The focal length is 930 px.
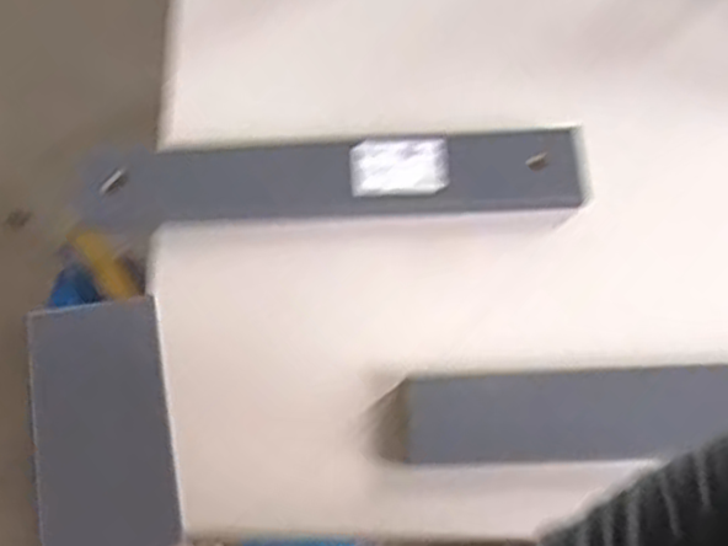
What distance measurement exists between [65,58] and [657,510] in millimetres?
1910

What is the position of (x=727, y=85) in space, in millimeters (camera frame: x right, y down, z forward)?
(302, -156, 780)

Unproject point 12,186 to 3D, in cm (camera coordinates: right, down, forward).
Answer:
(-75.9, -18.8, 197.6)

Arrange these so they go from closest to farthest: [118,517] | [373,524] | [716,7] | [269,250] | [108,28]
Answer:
[118,517]
[373,524]
[269,250]
[716,7]
[108,28]

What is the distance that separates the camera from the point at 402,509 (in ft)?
1.99

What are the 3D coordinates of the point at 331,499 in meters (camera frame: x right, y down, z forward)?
(-0.022, 0.152, 0.619)

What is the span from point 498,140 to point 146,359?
1.177ft

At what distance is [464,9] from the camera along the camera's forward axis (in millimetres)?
800

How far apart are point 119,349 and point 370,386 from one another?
9.63 inches

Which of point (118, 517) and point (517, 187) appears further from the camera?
point (517, 187)

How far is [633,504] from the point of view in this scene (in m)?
0.36

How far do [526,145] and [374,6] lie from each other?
0.22 meters

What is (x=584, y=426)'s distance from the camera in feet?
2.08

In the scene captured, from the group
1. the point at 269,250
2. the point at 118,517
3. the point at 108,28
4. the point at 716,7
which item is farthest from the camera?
the point at 108,28

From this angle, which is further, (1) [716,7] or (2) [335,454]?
(1) [716,7]

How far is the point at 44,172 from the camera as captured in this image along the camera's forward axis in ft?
6.57

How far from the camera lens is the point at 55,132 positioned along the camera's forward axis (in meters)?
2.01

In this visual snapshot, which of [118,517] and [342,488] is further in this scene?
[342,488]

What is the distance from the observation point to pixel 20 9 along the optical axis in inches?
78.04

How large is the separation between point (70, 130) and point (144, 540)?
5.824 ft

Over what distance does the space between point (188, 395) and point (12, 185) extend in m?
1.50

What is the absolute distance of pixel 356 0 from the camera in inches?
32.12

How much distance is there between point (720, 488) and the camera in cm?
34.9
